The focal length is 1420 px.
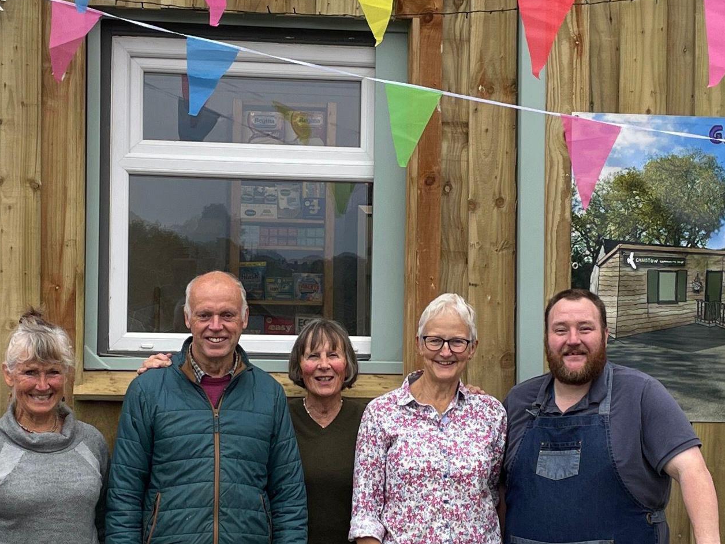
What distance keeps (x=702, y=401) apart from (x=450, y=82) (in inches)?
56.6

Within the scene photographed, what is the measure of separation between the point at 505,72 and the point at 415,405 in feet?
4.51

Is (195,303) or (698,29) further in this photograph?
(698,29)

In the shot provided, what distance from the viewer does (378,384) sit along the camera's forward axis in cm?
491

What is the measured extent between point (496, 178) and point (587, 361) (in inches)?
38.3

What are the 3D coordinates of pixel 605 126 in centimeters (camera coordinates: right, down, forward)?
(84, -50, 498)

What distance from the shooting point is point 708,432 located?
197 inches

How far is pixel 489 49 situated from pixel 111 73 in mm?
1310

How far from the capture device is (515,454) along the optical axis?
4.27 metres

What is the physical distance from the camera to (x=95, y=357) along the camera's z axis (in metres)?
4.87

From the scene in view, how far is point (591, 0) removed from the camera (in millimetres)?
5072

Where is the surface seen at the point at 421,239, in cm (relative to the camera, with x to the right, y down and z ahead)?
(20, -11, 490)

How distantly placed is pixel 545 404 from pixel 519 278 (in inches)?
28.6

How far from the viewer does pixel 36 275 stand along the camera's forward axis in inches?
187

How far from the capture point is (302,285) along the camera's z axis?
5.01 meters

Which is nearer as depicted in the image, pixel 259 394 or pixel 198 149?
pixel 259 394

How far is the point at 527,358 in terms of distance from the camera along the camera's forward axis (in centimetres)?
485

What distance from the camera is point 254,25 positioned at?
5.01 meters

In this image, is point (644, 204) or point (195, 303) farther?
point (644, 204)

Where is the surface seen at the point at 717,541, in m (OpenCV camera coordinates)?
(0.99, 0.75, 3.90)

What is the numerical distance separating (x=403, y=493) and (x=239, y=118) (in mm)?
1565
